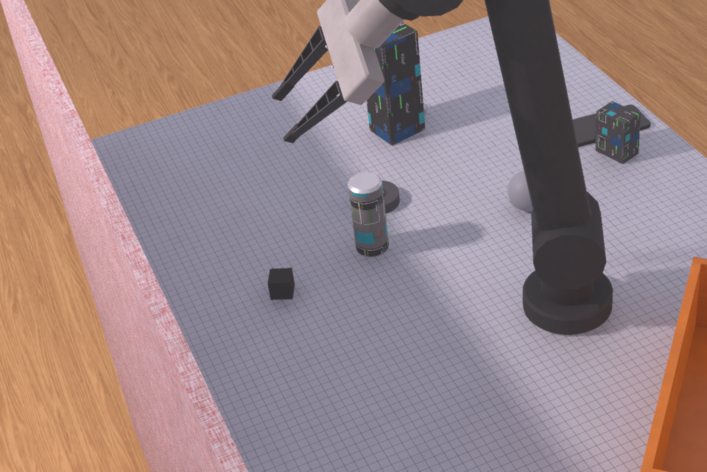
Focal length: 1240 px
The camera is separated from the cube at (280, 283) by 6.2 feet.
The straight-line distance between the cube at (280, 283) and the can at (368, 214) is 0.6 feet.
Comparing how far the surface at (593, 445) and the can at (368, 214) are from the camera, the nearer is the surface at (593, 445).
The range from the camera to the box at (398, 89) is 7.1 feet.
